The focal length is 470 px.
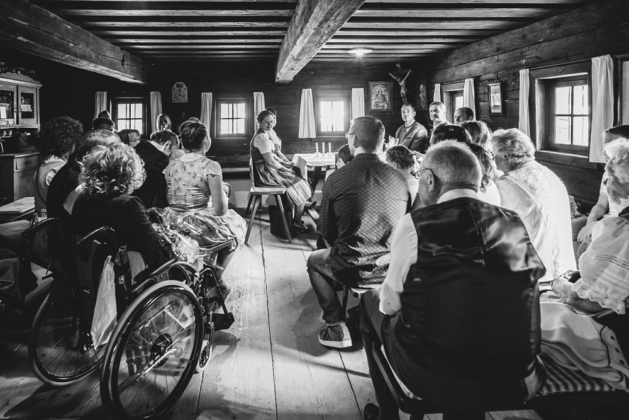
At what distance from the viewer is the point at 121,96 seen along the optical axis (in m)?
9.62

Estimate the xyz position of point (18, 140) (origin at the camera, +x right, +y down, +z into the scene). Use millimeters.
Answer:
(-4827, -1139, 7688)

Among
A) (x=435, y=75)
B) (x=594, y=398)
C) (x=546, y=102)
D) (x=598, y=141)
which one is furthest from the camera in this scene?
(x=435, y=75)

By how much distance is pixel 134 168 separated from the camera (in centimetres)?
230

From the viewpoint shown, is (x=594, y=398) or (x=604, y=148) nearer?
(x=594, y=398)

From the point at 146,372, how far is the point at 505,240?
164cm

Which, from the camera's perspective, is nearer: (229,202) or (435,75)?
(229,202)

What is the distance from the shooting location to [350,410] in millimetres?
2162

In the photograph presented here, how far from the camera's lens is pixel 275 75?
894 centimetres

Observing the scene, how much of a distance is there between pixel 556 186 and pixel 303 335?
1692mm

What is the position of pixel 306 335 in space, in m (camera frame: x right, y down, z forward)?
(-0.05, 0.79, 2.98)

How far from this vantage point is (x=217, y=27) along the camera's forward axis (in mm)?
5402

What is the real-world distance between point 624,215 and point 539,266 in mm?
535

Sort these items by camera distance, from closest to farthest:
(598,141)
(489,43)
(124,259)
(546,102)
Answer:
(124,259), (598,141), (546,102), (489,43)

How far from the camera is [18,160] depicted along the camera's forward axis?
7422mm

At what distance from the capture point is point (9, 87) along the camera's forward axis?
804 centimetres

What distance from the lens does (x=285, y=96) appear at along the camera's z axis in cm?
984

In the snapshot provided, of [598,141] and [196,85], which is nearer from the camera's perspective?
[598,141]

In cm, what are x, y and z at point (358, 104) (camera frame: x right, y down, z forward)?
(92, -222, 989)

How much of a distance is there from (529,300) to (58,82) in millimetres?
10288

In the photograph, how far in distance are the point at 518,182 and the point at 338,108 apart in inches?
310

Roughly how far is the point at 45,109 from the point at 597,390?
34.4 ft

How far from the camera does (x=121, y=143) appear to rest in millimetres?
2346
